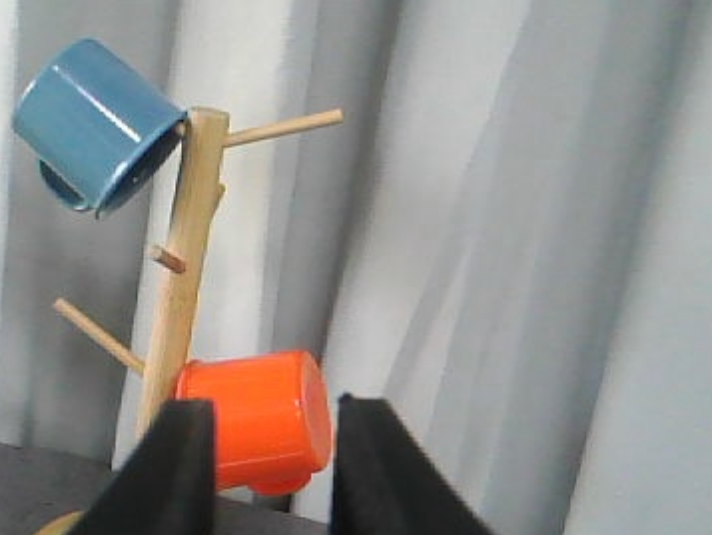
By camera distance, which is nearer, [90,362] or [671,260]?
[671,260]

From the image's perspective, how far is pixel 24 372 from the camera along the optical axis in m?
0.694

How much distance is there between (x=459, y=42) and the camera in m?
0.578

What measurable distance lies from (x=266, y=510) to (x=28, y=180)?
280 millimetres

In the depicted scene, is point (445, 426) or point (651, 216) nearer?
point (651, 216)

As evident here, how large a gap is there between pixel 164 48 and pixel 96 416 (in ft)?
0.897

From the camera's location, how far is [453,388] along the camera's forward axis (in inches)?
25.60

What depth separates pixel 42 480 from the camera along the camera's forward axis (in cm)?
66.4

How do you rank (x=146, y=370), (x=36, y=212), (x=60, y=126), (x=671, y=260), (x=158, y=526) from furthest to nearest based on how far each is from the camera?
(x=36, y=212) → (x=671, y=260) → (x=146, y=370) → (x=60, y=126) → (x=158, y=526)

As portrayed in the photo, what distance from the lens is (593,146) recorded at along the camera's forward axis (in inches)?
24.06

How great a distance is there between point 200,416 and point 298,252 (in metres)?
0.546

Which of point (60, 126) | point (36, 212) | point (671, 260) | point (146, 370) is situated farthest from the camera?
point (36, 212)

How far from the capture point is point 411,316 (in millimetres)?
633

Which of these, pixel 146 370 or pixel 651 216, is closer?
pixel 146 370

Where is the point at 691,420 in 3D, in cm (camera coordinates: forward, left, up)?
(63.5, -20.6, -9.4)

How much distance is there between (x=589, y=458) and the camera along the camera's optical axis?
0.666 m

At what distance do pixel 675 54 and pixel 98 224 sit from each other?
38.7 centimetres

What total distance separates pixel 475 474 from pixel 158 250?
0.314m

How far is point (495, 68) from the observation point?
57.6cm

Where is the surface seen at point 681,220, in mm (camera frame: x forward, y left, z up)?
(601, -191, 28)

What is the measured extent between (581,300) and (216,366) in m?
0.249

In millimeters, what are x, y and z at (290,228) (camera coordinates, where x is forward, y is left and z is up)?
(637, 43, 25)

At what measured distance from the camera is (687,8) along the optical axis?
23.13 inches
